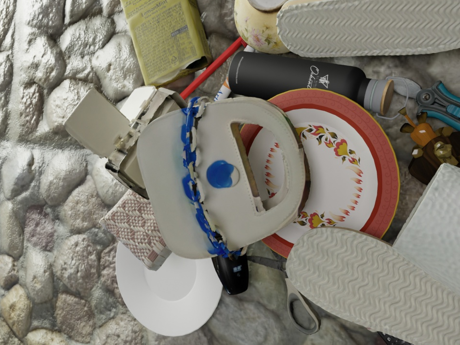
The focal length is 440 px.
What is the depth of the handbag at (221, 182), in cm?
54.3
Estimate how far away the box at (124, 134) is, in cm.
60.8
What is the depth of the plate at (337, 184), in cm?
57.1
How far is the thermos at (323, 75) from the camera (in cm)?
57.4
